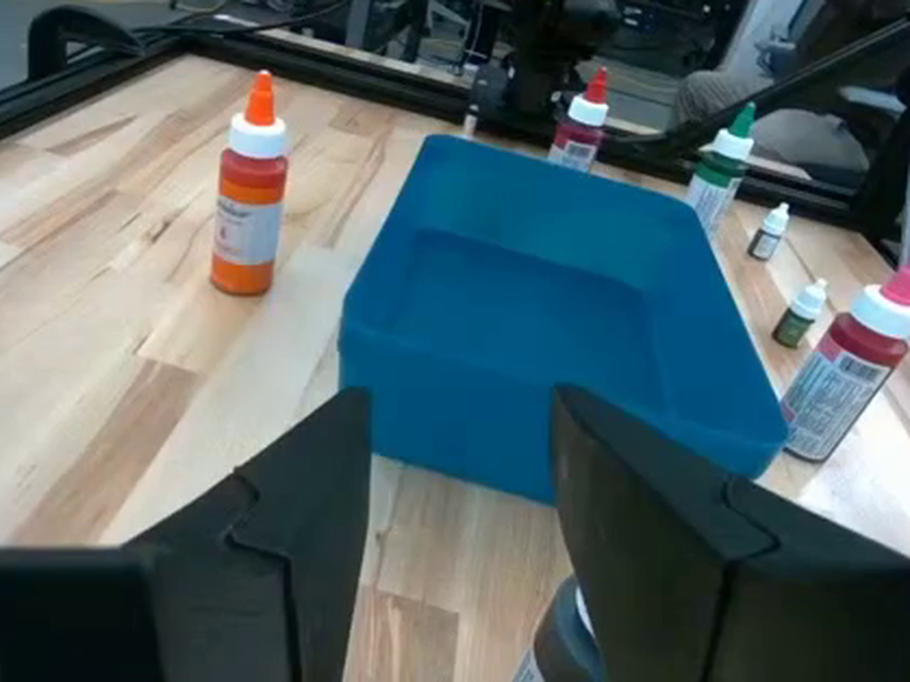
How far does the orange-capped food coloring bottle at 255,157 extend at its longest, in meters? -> Approximately 0.120 m.
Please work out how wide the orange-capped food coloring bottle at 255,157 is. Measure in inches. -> Around 1.3 in across.
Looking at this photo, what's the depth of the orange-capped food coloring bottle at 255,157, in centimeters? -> Looks like 35.1 cm.
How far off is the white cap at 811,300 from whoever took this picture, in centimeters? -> 46.6 cm, roughly.
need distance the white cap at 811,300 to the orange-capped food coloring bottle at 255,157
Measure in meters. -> Straight line: 0.372 m.
